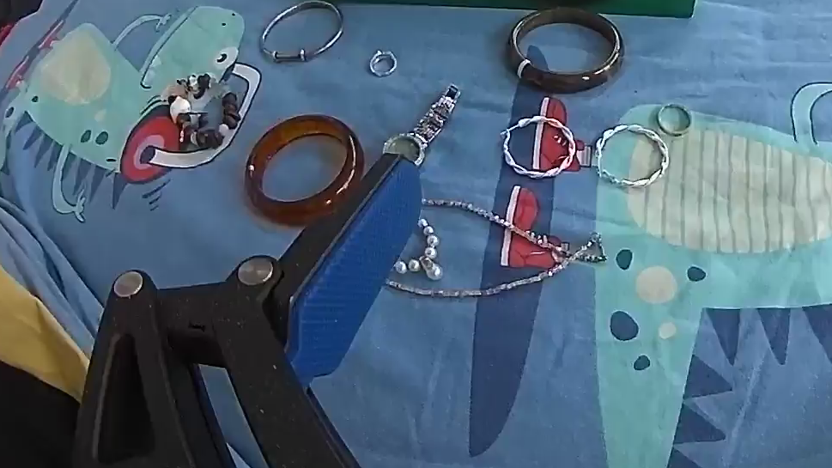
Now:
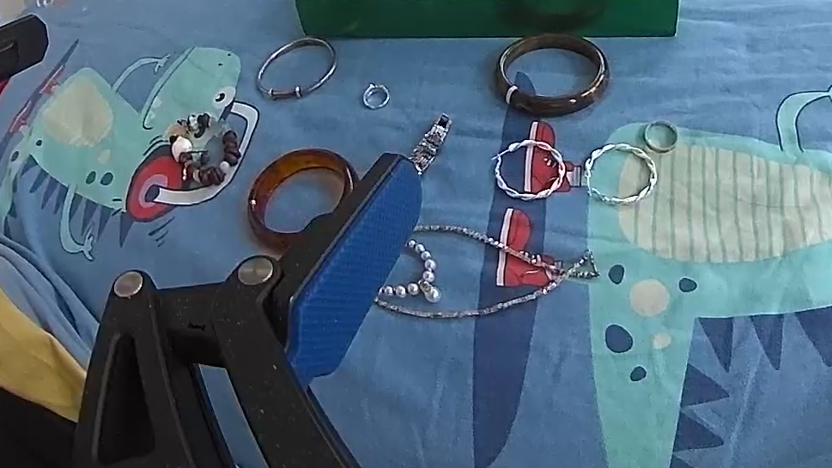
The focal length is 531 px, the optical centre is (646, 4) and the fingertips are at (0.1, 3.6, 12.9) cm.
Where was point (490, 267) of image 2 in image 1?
[494, 245]
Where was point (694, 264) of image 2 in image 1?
[703, 252]
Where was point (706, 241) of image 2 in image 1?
[716, 230]
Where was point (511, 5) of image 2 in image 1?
out of view
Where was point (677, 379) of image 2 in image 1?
[681, 370]
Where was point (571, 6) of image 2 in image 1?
out of view
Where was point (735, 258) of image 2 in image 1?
[744, 249]
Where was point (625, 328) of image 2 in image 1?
[630, 315]
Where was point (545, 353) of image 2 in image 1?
[548, 337]
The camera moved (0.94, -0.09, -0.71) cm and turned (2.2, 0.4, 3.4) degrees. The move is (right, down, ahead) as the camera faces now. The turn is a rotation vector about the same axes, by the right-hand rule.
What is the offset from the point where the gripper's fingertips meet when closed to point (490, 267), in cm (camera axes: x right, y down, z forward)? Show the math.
In image 1: (494, 245)
Lens distortion: too large to triangulate
Depth by eye ≈ 22.8 cm
Right of the camera ≈ -7.6 cm
Down from the camera ≈ 12.8 cm
Offset = (right, down, depth) − fingertips = (-7.6, 12.8, 22.8) − (0.1, 3.6, 12.9) = (-7.7, 9.2, 9.9) cm
Would the fingertips close on that exact spot? no
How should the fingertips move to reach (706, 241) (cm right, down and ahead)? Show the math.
In image 1: (716, 230)
Lens distortion: noticeable, but triangulation still works here
Without the rotation = (716, 230) rotated by (-2.2, -0.4, -3.4) degrees = (728, 250)
Parallax in x = 728 − 706 = 22 px
Pixels from centre = 728 − 646 = 82 px
Depth = (focal length × move right − pixels from centre × move ahead) / parallax = (531 × 0.94 − 82 × (-0.71)) / 22 = (499.14 − (-58.22)) / 22 = 557.36 / 22 = 25.3 cm
Right of the camera ≈ 3.1 cm
Down from the camera ≈ 12.2 cm
Offset = (right, down, depth) − fingertips = (3.1, 12.2, 25.3) − (0.1, 3.6, 12.9) = (3.0, 8.6, 12.4) cm
Would the fingertips close on that exact spot? no
